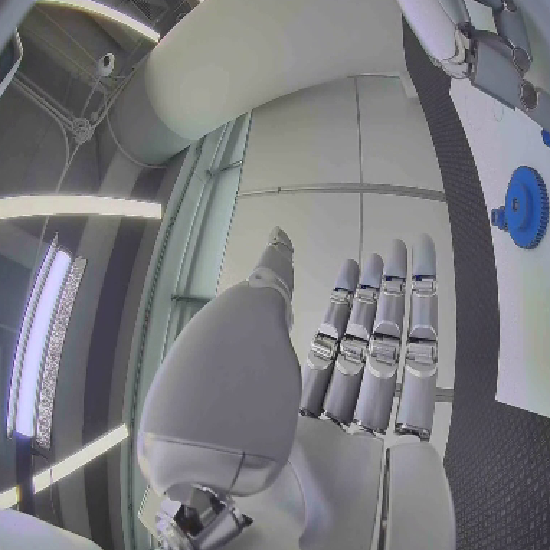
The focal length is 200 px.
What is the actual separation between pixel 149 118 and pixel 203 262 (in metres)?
1.214

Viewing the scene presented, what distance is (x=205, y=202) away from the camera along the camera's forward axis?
6.271ft

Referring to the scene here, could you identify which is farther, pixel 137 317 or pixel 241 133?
pixel 241 133

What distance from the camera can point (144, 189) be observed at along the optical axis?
1.939m

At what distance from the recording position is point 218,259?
5.259 feet

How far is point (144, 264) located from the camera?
1.572 metres

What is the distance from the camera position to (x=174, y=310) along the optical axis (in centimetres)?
176.2

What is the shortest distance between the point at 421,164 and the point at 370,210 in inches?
16.22

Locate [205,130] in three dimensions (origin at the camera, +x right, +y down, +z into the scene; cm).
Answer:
(-62.7, -105.9, 156.4)

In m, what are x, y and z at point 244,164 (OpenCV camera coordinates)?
(-0.231, -0.661, 1.389)

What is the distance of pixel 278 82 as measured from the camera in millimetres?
1216

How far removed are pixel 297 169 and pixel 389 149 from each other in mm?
580

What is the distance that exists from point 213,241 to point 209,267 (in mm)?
193

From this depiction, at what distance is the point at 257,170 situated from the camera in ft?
4.359

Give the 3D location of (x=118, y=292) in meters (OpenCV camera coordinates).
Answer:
(-1.556, 0.100, 1.600)

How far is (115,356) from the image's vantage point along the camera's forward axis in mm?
1481

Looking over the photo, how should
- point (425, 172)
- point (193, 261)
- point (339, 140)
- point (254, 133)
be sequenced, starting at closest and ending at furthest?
1. point (425, 172)
2. point (339, 140)
3. point (254, 133)
4. point (193, 261)

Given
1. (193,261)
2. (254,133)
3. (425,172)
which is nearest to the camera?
(425,172)

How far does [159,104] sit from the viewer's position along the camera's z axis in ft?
4.234

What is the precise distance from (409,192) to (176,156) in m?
2.140

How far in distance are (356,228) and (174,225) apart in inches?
63.73

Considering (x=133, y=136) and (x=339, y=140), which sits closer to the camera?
(x=339, y=140)
